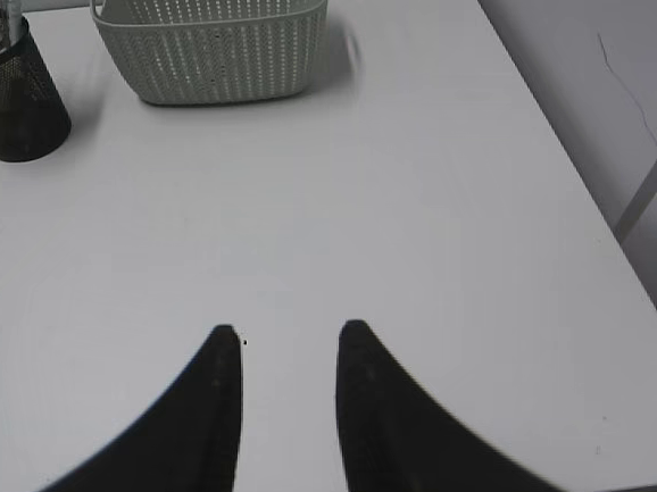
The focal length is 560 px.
find the forward offset of the pen holder @ (x=6, y=93) from the fingertips along the gripper's axis
35.9 cm.

Aligning with the pen holder @ (x=6, y=93). Lateral correction? Vertical correction?
Left 21.5 cm, up 0.4 cm.

